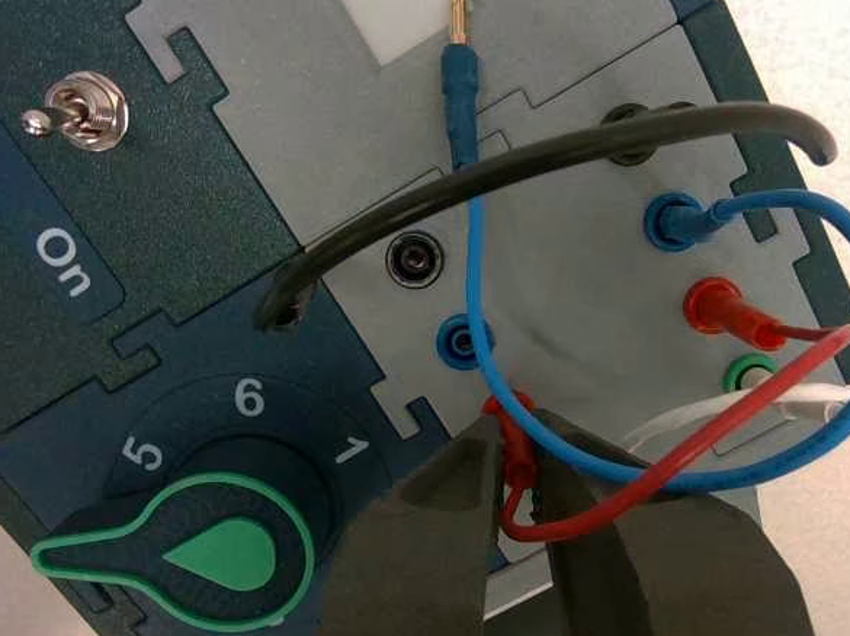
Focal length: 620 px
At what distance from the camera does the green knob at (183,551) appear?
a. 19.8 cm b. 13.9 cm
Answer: b. 13.9 cm
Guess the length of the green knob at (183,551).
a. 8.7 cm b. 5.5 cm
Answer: b. 5.5 cm
